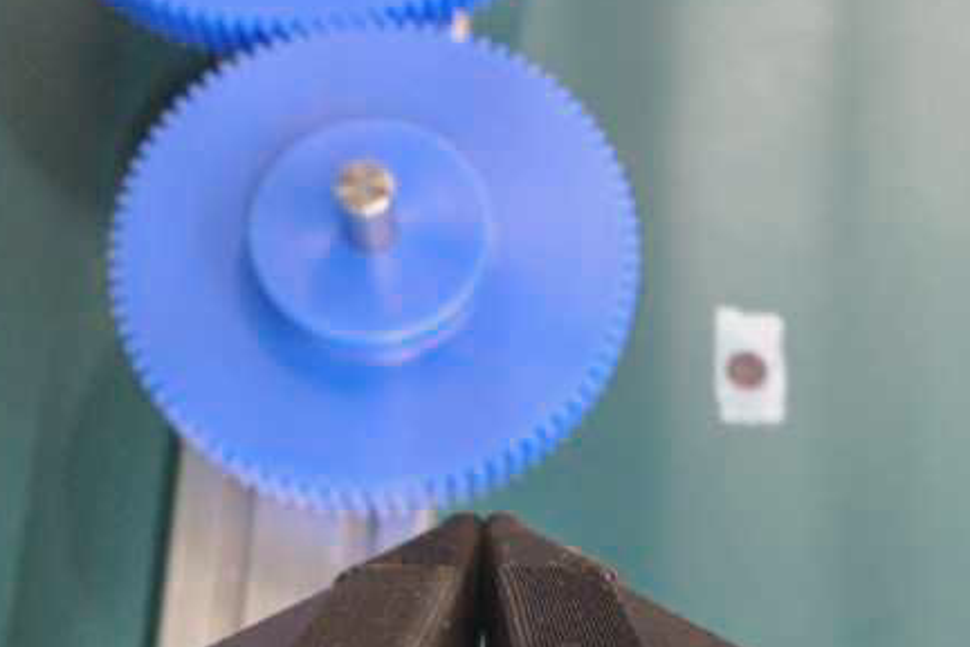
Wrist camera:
How far away does the small gear seen at (378, 234) sit from the point where this was shot? I need it in m.
Answer: 0.31 meters
Jaw opening for the small gear seen at (378, 234)? I need it in m.
Answer: 0.12 meters
